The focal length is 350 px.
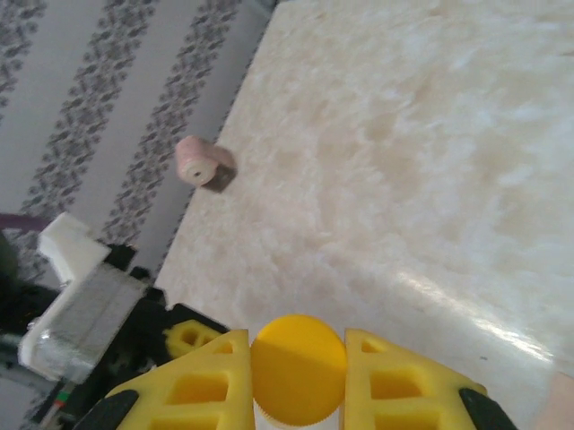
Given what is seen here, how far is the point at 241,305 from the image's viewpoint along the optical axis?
1.580 feet

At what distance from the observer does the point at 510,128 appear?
297 millimetres

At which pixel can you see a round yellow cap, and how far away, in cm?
(299, 365), 7.6 cm

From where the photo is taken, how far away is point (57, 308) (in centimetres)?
13.9

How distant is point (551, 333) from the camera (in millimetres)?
241

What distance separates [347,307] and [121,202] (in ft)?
1.668

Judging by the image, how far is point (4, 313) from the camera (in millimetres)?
209

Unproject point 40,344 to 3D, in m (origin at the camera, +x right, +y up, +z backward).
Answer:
(-0.100, -0.051, -0.142)

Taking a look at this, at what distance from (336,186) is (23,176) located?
51.5 cm

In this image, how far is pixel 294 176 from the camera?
0.479 metres

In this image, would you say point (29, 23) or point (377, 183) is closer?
point (377, 183)

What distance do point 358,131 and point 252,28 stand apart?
440 millimetres

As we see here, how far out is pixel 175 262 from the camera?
651 millimetres

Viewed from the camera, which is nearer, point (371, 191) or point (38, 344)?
point (38, 344)

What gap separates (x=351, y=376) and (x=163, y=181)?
2.304 ft

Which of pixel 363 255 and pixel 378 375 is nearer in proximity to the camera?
pixel 378 375

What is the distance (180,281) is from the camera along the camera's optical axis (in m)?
0.615

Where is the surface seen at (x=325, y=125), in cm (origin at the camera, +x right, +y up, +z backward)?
(5.0, 12.2, -46.4)
